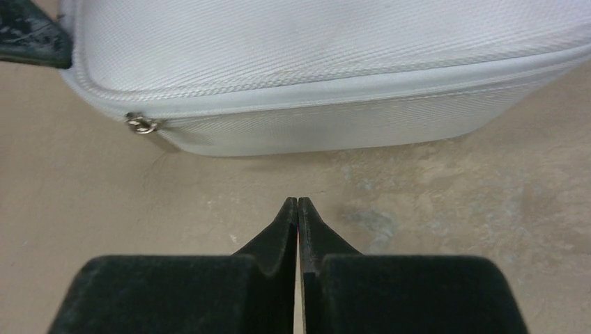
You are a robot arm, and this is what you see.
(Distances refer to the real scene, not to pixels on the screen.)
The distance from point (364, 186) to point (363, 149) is 2.3 cm.
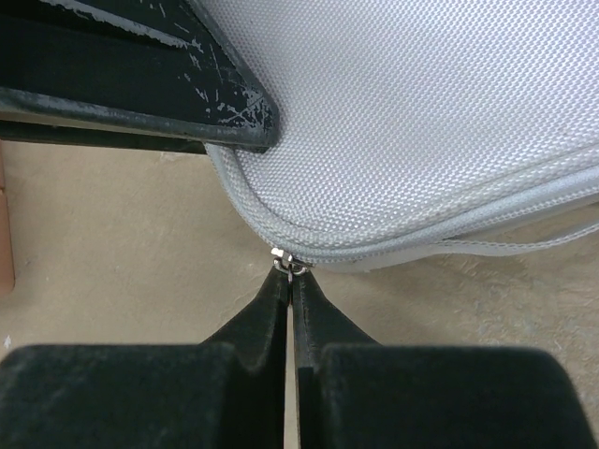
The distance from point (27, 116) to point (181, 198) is 15.0 cm.
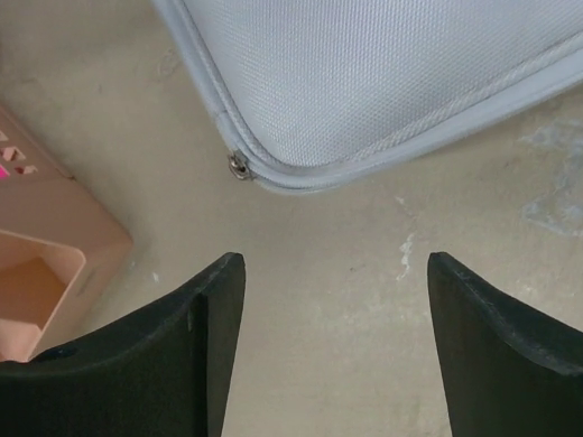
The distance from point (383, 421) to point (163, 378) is 25.9 cm.
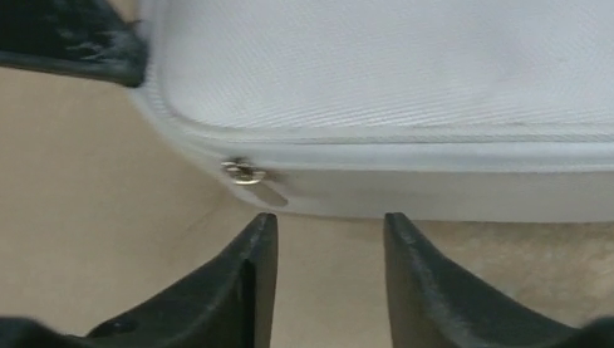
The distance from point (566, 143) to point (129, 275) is 19.9 cm.
